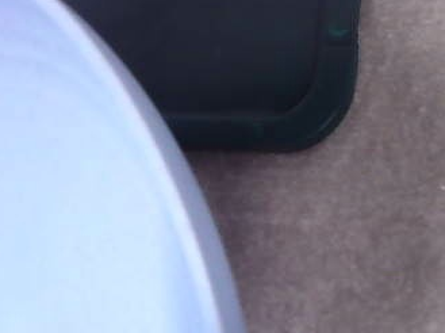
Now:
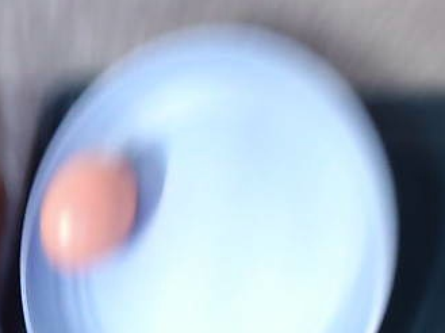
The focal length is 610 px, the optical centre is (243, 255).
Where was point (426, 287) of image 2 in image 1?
out of view
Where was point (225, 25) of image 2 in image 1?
out of view
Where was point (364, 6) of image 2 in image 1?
out of view
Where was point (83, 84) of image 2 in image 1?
out of view
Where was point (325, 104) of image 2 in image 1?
out of view
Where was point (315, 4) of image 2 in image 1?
out of view
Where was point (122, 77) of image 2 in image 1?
out of view
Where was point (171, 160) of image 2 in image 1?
out of view
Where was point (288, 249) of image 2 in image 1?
out of view
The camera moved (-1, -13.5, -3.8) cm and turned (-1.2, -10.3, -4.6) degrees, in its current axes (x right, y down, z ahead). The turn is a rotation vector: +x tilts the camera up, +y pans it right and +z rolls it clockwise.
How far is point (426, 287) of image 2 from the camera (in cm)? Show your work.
Same point in image 1: out of view, so can't triangulate
Depth by eye ≈ 24.3 cm
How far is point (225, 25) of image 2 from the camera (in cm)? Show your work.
Same point in image 1: out of view, so can't triangulate
Depth by eye ≈ 30.5 cm
